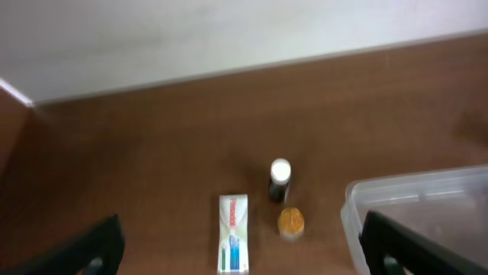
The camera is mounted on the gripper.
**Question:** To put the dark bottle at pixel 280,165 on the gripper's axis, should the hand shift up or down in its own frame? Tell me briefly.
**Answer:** Go down.

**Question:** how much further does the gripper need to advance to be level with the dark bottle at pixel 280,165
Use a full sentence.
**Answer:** The approach-axis offset between the TCP and the dark bottle at pixel 280,165 is 250 mm.

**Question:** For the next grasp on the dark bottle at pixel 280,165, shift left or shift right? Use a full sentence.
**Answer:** Aligning the TCP with the dark bottle at pixel 280,165 requires a shift to the right.

